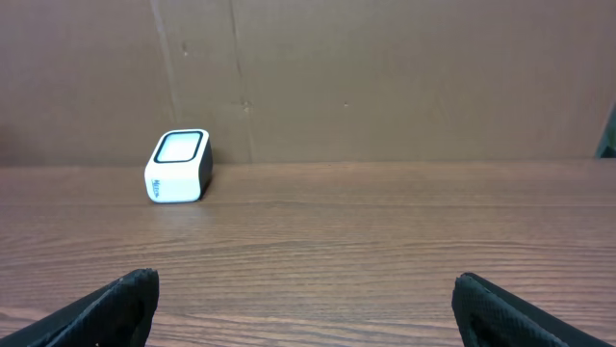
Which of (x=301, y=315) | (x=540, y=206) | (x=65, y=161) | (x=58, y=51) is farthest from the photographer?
(x=65, y=161)

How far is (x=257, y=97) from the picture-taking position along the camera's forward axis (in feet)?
1.97

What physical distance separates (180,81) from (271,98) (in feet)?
0.59

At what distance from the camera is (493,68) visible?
53.5 centimetres

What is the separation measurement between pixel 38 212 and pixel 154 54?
0.34m

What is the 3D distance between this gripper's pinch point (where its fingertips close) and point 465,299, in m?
0.05

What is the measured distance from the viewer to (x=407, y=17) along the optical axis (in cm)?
51.6

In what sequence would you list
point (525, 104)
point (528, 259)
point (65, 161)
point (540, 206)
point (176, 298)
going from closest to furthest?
point (176, 298) → point (528, 259) → point (540, 206) → point (525, 104) → point (65, 161)

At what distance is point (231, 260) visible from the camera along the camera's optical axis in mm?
381

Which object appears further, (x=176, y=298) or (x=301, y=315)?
(x=176, y=298)

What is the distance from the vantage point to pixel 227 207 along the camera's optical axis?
497mm

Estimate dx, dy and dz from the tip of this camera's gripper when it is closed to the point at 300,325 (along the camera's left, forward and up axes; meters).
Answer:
(0.004, 0.199, -0.110)

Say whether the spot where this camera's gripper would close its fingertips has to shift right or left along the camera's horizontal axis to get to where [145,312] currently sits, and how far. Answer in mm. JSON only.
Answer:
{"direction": "left", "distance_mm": 46}

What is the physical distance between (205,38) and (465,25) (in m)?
0.45

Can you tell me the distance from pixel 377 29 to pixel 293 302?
1.478ft

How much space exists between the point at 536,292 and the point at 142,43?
70.1cm

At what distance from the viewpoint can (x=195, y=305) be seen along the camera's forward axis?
32.2cm

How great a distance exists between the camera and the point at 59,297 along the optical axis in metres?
0.34

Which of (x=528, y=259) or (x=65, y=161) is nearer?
(x=528, y=259)

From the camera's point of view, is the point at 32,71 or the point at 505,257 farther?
the point at 32,71

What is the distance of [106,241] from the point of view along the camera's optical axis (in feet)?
1.41

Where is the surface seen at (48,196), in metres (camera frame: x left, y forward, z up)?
(0.470, 0.566, -0.044)

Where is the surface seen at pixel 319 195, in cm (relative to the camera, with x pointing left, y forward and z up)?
(-2.3, 51.7, -3.8)

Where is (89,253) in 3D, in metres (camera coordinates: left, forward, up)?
(0.284, 0.408, -0.108)

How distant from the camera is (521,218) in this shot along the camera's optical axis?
1.408ft

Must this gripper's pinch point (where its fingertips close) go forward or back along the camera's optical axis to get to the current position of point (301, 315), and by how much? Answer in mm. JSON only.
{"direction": "forward", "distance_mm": 209}
